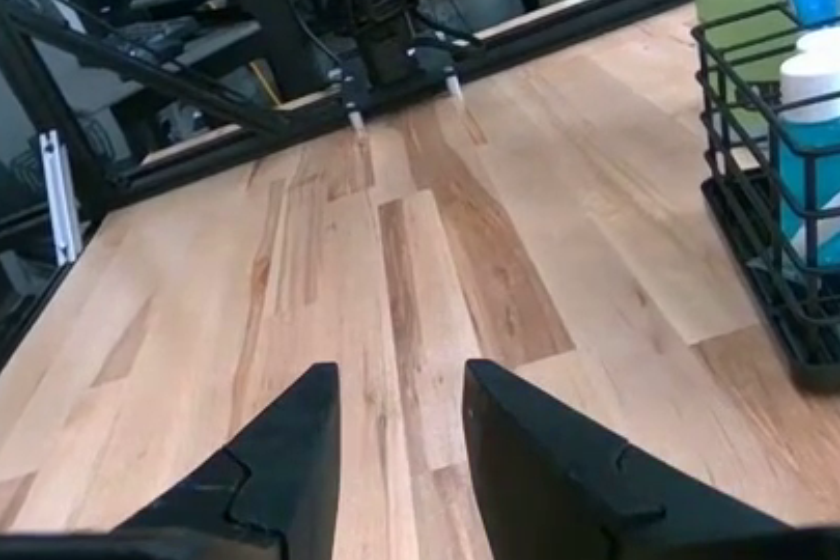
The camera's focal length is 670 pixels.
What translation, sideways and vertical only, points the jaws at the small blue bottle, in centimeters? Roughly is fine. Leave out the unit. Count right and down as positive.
(17, -4)
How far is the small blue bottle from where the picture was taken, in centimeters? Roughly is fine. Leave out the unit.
25
